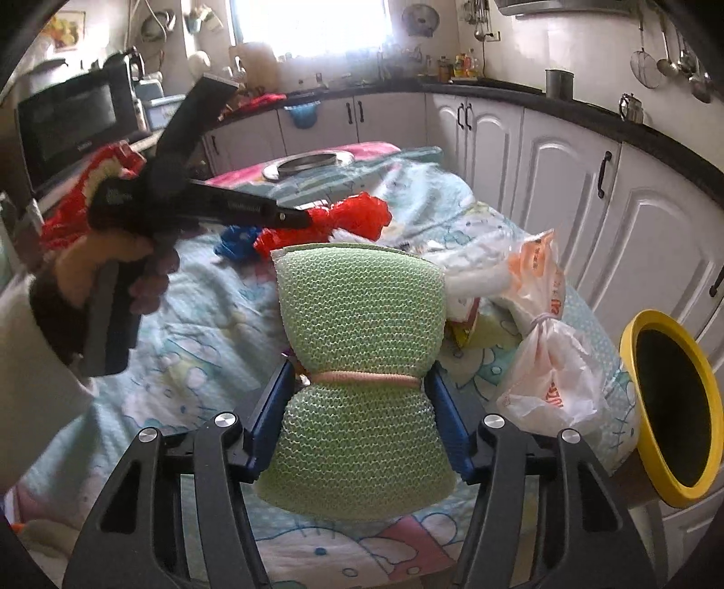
depth of the surface at 277,468 ... 8.3 cm
depth at the surface at 498,422 ... 7.3 cm
further back: the surface at 178,255 or the surface at 426,497 ... The surface at 178,255
the surface at 164,143 depth estimate ... 11.4 cm
the surface at 378,292 distance from the surface at 498,422 ... 6.8 cm
viewer distance to the surface at 378,292 ... 11.3 cm
